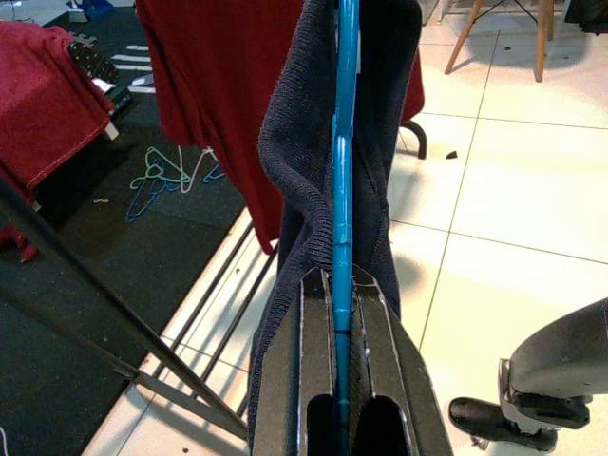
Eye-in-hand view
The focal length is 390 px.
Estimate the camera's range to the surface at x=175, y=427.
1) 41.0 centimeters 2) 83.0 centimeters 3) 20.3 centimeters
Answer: 2
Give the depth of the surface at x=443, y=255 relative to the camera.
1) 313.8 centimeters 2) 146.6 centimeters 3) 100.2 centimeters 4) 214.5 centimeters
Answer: 3
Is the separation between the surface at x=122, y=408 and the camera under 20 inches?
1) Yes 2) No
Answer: 2
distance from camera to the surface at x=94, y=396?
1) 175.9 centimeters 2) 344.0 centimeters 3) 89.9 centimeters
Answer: 3
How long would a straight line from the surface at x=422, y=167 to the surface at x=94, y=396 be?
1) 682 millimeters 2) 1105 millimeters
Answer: 2
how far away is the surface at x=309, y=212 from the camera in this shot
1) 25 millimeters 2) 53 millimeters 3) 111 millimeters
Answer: 3
